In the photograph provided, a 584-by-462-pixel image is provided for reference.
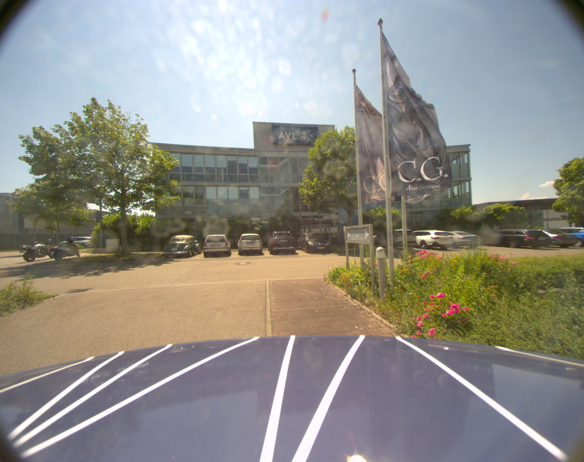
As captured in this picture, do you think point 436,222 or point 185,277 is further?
point 436,222

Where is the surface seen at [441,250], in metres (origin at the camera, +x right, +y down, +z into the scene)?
(11.44, 1.35, 15.81)

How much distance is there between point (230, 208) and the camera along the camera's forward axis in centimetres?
2352

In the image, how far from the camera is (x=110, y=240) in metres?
16.8

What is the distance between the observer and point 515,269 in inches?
234

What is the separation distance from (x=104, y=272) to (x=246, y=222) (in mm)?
11720

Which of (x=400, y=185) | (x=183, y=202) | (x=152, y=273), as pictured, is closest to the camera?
(x=400, y=185)

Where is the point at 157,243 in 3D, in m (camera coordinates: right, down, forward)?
(-12.28, 0.87, 18.55)

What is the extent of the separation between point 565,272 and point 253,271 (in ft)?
34.9

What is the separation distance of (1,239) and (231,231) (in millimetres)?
29578

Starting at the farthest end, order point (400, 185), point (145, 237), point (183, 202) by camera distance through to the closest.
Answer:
point (183, 202) → point (145, 237) → point (400, 185)

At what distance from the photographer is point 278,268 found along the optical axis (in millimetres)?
9778

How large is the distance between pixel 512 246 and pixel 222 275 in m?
21.7

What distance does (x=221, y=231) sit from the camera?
2003cm

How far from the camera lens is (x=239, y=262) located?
11.8m

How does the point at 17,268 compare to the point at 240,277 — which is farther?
the point at 17,268

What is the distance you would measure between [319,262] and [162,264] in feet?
28.9

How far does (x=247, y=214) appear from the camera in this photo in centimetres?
2389

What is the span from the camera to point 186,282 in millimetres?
7405

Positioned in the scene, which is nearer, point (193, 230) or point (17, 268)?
point (17, 268)

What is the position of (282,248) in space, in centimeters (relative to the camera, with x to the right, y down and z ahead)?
(-73, 108, 1417)

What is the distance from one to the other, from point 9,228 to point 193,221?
39205 mm

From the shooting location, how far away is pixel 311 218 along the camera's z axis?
2729cm
